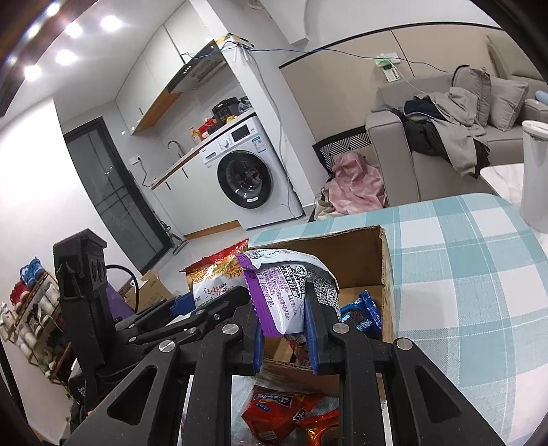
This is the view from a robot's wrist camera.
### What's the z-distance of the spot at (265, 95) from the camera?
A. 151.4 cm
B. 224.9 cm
A

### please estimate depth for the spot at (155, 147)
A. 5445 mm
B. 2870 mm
B

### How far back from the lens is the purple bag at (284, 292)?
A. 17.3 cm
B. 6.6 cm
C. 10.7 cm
C

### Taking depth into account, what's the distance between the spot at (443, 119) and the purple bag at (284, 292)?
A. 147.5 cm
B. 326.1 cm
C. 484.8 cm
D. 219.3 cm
A

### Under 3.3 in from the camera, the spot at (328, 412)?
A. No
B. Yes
A

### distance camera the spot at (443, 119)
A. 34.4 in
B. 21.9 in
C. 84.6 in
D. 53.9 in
A

